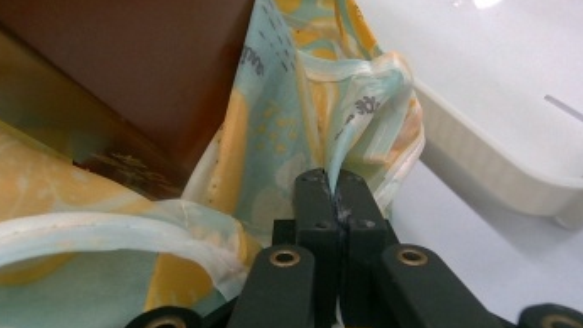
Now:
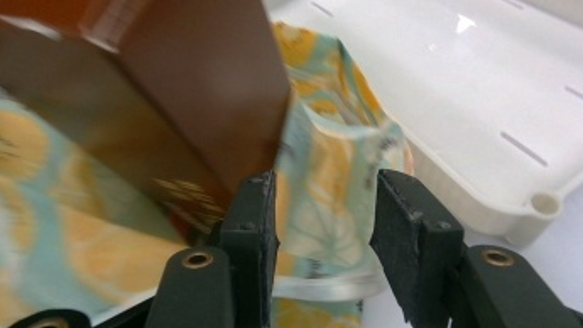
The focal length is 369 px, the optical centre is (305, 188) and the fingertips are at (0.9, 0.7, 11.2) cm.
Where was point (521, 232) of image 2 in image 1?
[579, 210]
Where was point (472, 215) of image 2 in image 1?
[515, 191]
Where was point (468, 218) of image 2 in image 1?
[509, 195]
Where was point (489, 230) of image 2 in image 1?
[534, 209]
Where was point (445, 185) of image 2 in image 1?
[481, 154]
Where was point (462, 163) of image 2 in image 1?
[499, 131]
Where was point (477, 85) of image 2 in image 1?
[513, 42]
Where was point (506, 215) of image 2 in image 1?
[561, 189]
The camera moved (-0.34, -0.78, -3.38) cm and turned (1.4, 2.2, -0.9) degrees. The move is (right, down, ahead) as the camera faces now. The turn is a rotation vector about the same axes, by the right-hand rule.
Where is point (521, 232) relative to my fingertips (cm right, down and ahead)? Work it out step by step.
Same point in image 1: (579, 210)
Lens distortion: small
Without the rotation = (579, 210) rotated by (-1.4, -2.2, 0.9) degrees = (558, 222)
Disparity in x = 558 − 521 = 37 px
Pixels from centre = 558 − 305 = 253 px
Depth = (focal length × move right − pixels from centre × move ahead) ÷ disparity = (369 × (-0.34) − 253 × (-3.38)) ÷ 37 = (-125.46 − (-855.14)) ÷ 37 = 729.68 ÷ 37 = 19.7 cm
Right of the camera ≈ 11.7 cm
Down from the camera ≈ 2.3 cm
From the fingertips = (right, down, depth) − fingertips = (11.7, 2.3, 19.7) − (0.9, 0.7, 11.2) = (10.8, 1.6, 8.5) cm
If I closed now, would that point be between the fingertips? no
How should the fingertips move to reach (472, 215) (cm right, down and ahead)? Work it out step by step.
Same point in image 1: (515, 191)
Lens distortion: small
Without the rotation = (515, 191) rotated by (-1.4, -2.2, 0.9) degrees = (497, 203)
Disparity in x = 497 − 472 = 25 px
Pixels from centre = 497 − 305 = 192 px
Depth = (focal length × move right − pixels from centre × move ahead) ÷ disparity = (369 × (-0.34) − 192 × (-3.38)) ÷ 25 = (-125.46 − (-648.96)) ÷ 25 = 523.5 ÷ 25 = 20.9 cm
Right of the camera = (x − centre x) × depth ÷ focal length = (472 − 305) × 20.9 ÷ 369 = 9.5 cm
Down from the camera = (y − centre y) × depth ÷ focal length = (215 − 188) × 20.9 ÷ 369 = 1.5 cm
From the fingertips = (right, down, depth) − fingertips = (9.5, 1.5, 20.9) − (0.9, 0.7, 11.2) = (8.6, 0.8, 9.7) cm
If I closed now, would that point be between the fingertips? no
